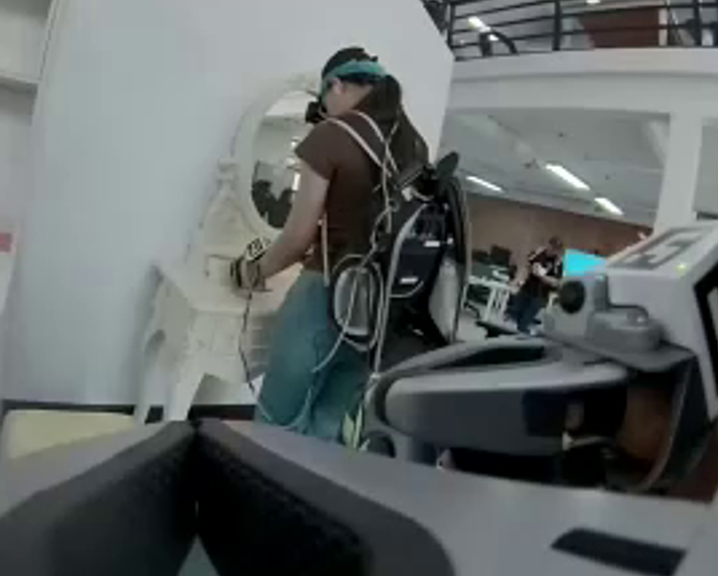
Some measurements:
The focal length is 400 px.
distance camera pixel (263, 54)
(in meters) From where the picture was taken, pixel (263, 54) is about 1.410 meters away.
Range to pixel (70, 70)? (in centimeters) From where the picture was taken, pixel (70, 70) is about 93.8 centimeters away.
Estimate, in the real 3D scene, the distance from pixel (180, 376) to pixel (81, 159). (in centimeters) distance from pixel (180, 376) to pixel (81, 159) is roughly 79.6 centimeters
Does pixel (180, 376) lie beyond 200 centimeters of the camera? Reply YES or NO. NO
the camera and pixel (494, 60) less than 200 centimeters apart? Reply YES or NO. NO
